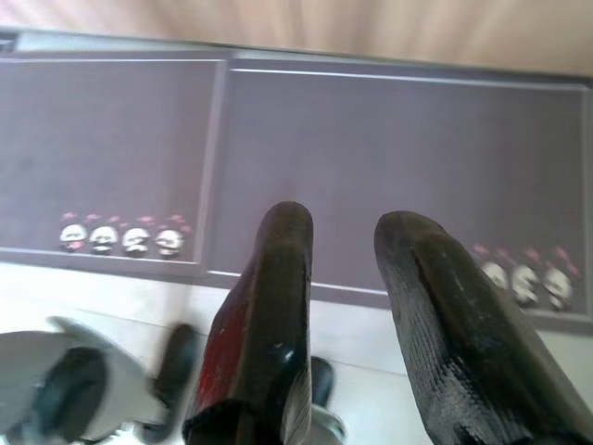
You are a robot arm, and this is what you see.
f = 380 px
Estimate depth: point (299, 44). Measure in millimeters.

It's roughly 747 millimeters from the lens.

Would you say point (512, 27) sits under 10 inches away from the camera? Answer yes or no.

no

